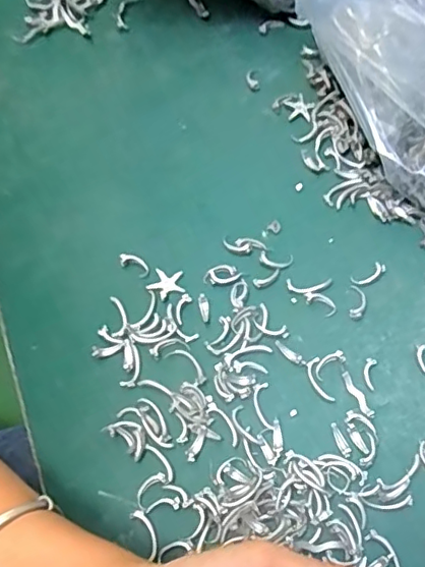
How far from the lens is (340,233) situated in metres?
0.402

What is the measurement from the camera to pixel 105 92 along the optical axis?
1.642 feet

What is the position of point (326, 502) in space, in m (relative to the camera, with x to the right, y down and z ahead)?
(0.063, 0.121, 0.298)

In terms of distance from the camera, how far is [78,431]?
13.75 inches

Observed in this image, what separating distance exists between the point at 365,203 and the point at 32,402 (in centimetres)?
25.6

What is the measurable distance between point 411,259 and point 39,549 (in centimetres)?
28.1

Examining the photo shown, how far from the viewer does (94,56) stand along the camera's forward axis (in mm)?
523

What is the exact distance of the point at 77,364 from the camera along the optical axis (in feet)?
1.218

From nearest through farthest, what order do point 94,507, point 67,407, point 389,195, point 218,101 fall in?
point 94,507 < point 67,407 < point 389,195 < point 218,101

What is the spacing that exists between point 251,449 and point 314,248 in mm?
145

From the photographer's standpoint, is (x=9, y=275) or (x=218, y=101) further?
(x=218, y=101)

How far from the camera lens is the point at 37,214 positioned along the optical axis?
44.0 centimetres

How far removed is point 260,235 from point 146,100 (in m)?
0.155

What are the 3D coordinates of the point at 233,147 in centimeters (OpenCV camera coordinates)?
(1.8, -9.3, 45.5)

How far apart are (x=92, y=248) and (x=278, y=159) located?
14.6 cm

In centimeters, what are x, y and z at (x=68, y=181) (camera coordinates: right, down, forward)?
(-9.9, -6.5, 45.4)

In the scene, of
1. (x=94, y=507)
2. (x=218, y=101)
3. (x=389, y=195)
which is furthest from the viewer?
(x=218, y=101)

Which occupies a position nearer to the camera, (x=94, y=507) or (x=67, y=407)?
(x=94, y=507)

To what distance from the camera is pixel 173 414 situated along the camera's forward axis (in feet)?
1.130

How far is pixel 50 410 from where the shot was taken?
361 mm

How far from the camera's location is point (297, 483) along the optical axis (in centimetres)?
30.4

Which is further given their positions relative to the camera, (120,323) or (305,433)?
(120,323)

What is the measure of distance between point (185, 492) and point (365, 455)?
10.5 cm
